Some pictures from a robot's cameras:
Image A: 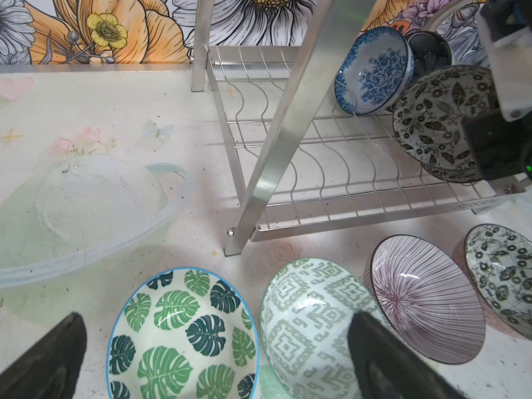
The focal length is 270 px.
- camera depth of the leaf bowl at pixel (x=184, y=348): 0.264 m.
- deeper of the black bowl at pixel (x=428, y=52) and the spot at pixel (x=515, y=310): The black bowl at pixel (x=428, y=52).
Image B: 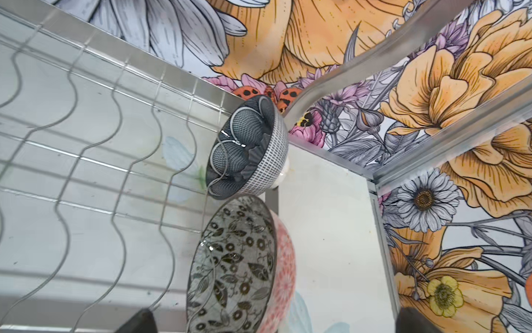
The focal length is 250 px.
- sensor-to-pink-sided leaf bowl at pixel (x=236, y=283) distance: 0.235 m.
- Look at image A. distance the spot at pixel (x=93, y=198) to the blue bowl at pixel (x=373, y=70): 0.457 m.
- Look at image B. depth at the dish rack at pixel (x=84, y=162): 0.223 m.
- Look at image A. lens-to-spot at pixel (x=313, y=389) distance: 0.269 m.
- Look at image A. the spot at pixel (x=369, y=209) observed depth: 0.415 m.
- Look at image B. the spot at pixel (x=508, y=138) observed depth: 0.389 m.
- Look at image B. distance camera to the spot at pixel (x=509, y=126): 0.390 m.
